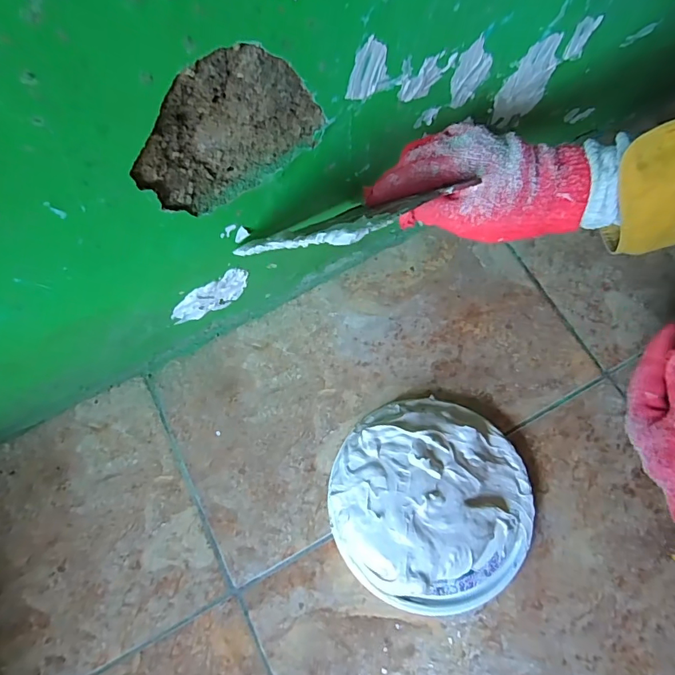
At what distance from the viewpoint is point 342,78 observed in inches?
10.65

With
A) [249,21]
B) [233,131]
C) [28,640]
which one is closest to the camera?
[249,21]

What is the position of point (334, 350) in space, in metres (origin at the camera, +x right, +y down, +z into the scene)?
(-0.003, 0.014, 0.445)

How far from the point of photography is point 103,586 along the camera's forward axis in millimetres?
380

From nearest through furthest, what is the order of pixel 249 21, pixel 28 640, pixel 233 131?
pixel 249 21 < pixel 233 131 < pixel 28 640

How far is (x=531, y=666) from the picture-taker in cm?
35.8

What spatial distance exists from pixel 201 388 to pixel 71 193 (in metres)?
0.23

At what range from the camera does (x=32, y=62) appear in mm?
185

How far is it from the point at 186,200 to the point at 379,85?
0.489ft

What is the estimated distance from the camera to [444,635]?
36.7 centimetres

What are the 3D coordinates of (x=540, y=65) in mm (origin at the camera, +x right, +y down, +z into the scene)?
(164, -219, 355)

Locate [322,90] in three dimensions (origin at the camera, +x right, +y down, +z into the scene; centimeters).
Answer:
(-0.9, -15.1, 27.0)

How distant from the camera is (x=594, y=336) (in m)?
0.45

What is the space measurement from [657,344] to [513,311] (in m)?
0.14

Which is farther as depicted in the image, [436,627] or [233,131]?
[436,627]

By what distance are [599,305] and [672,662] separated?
0.31 metres

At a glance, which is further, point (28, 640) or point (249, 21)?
point (28, 640)

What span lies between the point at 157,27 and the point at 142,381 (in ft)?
1.05

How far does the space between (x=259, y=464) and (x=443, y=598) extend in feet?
0.63

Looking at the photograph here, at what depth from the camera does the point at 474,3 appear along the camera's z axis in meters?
0.28

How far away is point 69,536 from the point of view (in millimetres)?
391

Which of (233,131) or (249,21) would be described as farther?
(233,131)

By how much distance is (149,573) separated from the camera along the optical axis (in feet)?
1.26
